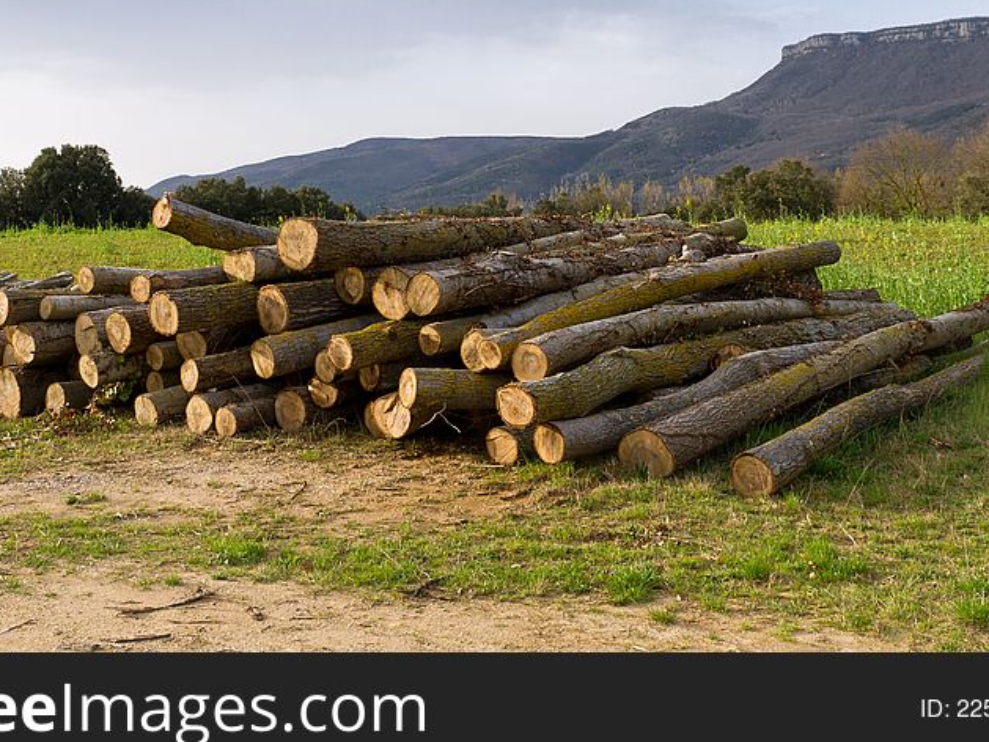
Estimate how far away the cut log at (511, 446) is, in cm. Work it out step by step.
Endpoints: (485, 446), (531, 446)
Physical span ≈ 32.0 cm
Apparent span = 531 - 485 = 46 px
Focal length ≈ 1030 px
Distance = focal length × physical span / apparent span = 1030 × 32.0 / 46 = 716.5 cm
